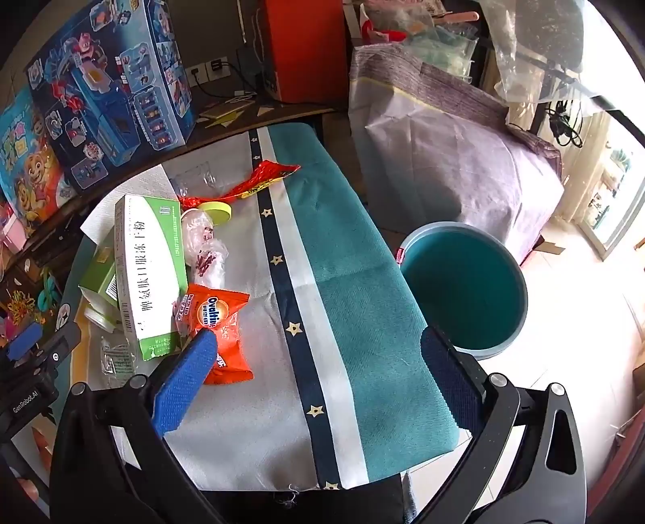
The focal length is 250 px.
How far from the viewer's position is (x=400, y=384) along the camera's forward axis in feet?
0.67

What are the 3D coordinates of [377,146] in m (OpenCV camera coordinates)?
(0.136, -0.261, 0.518)

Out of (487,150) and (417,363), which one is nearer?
(417,363)

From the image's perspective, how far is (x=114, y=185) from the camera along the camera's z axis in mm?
478

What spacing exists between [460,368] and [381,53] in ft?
1.94

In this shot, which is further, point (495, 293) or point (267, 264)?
point (495, 293)

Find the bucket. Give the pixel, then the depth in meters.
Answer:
(464, 290), 0.441 meters

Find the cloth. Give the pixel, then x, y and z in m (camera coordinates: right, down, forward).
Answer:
[355, 315], at (0.038, 0.057, 0.250)

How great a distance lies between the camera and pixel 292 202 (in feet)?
1.18

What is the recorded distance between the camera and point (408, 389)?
200 mm

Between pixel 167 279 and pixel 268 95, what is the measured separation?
729mm

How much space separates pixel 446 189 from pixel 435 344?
0.40 metres

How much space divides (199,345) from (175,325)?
0.532ft

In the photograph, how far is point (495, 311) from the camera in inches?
14.14

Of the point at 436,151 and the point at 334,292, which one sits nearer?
the point at 334,292

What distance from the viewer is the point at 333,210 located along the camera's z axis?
343 mm

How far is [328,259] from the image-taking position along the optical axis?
293 millimetres

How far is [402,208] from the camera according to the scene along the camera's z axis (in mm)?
524

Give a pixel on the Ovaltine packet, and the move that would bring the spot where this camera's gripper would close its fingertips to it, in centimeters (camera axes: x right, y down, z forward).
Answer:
(220, 323), offset (-9.3, 2.3, 8.4)

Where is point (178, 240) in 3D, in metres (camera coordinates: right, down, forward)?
(-0.154, -0.020, 0.240)
